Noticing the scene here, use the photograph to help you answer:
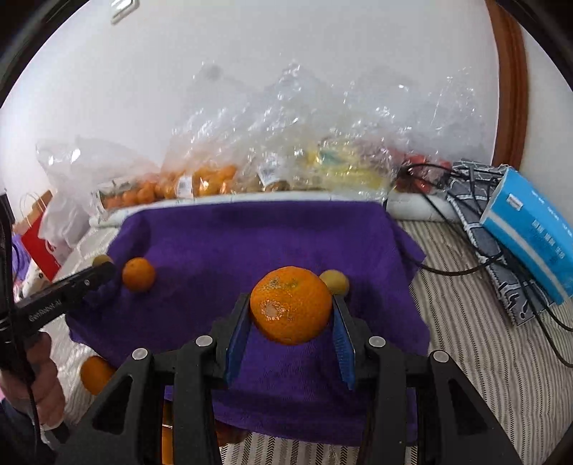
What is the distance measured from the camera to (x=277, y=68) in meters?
0.28

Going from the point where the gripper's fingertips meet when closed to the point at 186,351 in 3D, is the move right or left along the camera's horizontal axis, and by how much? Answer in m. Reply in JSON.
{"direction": "left", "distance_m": 0.039}

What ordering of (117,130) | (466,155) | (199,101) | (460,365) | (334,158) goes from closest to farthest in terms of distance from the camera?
(460,365)
(334,158)
(199,101)
(466,155)
(117,130)

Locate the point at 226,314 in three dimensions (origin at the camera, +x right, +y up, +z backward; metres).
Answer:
(-0.055, -0.061, -0.177)

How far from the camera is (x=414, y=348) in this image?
0.10 meters

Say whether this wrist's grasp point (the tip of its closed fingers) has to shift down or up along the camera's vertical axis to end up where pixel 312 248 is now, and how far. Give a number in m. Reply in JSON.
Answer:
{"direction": "up", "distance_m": 0.031}

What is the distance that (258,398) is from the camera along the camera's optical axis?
0.398 ft

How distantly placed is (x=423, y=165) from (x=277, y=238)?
0.20m

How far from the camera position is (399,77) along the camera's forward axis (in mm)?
253

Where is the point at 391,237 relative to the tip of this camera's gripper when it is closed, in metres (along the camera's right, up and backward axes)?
(0.085, 0.042, -0.046)

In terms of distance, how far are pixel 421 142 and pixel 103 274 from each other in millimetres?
415

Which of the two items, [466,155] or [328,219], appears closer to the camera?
[328,219]

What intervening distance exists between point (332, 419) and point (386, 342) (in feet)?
0.25

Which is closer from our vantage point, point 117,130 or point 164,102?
point 164,102

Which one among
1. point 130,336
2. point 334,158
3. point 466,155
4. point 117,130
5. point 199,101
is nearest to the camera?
point 130,336

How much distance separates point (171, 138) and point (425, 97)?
0.44 metres

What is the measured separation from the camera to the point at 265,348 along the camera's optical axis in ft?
0.49

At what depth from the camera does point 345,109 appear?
25.9cm

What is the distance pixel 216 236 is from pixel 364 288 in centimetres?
17.6

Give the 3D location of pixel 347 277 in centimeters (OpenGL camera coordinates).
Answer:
(4.9, -2.9, -18.5)

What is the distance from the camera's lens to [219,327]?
0.09 meters

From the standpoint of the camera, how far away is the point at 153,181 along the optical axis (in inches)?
15.16

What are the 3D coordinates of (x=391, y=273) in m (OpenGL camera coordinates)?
(0.073, -0.022, -0.149)

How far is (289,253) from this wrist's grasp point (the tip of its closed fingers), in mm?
94

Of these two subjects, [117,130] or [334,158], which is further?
[117,130]

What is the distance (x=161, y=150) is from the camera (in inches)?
15.40
